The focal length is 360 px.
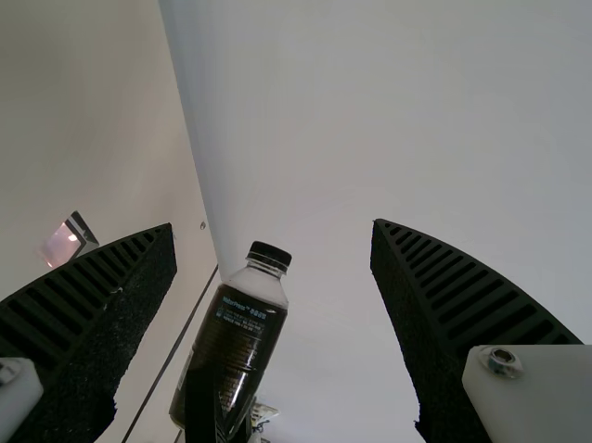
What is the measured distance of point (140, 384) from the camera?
582mm

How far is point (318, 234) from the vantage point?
64.5 cm

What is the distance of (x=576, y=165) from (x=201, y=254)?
1.888 ft

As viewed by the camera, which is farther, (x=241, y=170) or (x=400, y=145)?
(x=241, y=170)

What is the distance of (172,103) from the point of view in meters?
0.449

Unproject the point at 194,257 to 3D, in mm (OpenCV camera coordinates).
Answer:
(-180, 63, 643)

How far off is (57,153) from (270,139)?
0.932 ft

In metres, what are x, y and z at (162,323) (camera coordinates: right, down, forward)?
(-0.218, 0.167, 0.592)

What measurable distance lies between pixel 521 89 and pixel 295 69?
25.0 cm

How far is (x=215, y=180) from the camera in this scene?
627 mm

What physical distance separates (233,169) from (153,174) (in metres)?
0.161

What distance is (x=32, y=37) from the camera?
25.5 centimetres

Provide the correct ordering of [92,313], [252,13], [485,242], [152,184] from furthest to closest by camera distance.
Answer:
1. [485,242]
2. [152,184]
3. [252,13]
4. [92,313]

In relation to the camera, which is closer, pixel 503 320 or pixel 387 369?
pixel 503 320

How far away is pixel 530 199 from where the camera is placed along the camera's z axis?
46.6cm

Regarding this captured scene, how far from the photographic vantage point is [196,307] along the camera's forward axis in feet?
2.361

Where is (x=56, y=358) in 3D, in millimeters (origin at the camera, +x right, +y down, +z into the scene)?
(-46, 26, 70)

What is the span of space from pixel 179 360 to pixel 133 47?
0.579 meters

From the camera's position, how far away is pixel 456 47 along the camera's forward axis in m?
0.364

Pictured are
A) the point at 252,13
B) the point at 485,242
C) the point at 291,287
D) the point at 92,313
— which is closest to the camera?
the point at 92,313

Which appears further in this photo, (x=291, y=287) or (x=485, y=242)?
(x=291, y=287)

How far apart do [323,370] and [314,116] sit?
2.611 feet

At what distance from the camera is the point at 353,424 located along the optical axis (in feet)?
3.827
